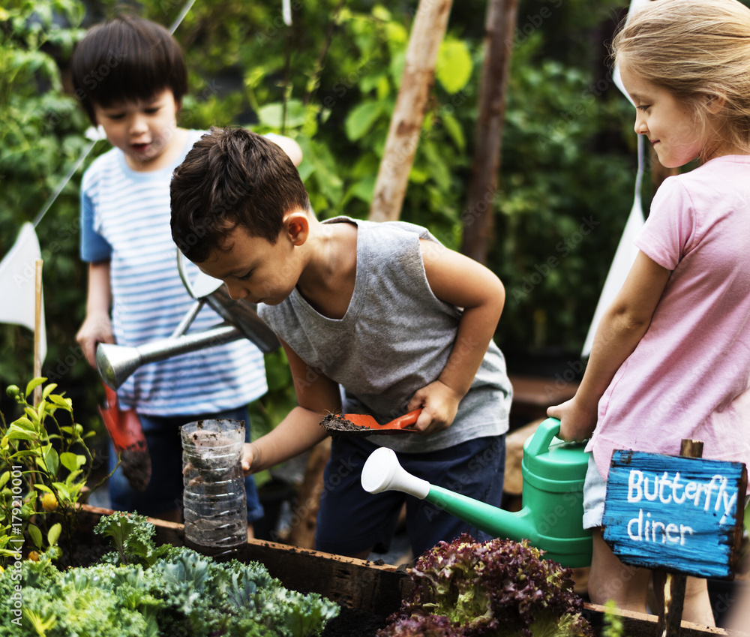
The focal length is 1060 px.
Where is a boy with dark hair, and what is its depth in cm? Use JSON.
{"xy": [147, 251], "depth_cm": 204.2}
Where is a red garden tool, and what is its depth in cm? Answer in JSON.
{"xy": [127, 440], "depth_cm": 201.8}
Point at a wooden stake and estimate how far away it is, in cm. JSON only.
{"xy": [37, 328], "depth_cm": 183.3}
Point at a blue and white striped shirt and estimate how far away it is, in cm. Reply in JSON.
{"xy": [157, 292], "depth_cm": 204.7}
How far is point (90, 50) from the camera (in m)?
2.025
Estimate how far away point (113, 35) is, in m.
2.035
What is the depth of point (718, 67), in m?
1.472
